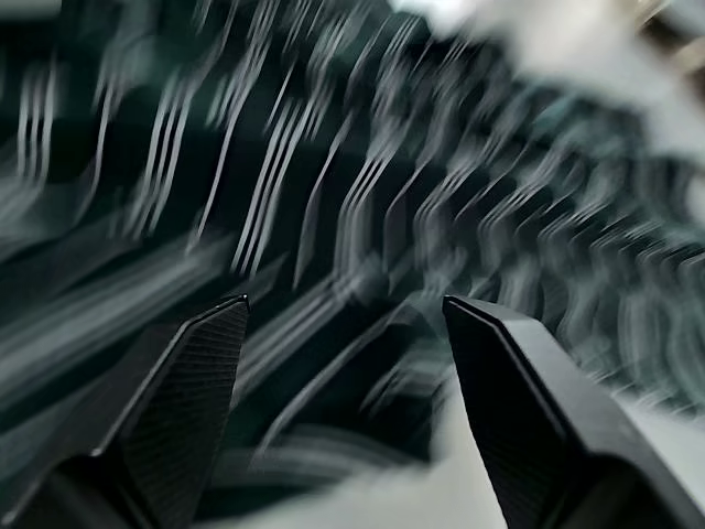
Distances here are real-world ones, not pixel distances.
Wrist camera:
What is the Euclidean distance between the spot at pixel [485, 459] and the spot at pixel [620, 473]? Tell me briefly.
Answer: ~3.3 cm
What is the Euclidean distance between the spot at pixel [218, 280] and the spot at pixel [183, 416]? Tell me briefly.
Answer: ~6.3 cm
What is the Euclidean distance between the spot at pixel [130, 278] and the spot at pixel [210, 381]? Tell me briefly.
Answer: ~5.7 cm
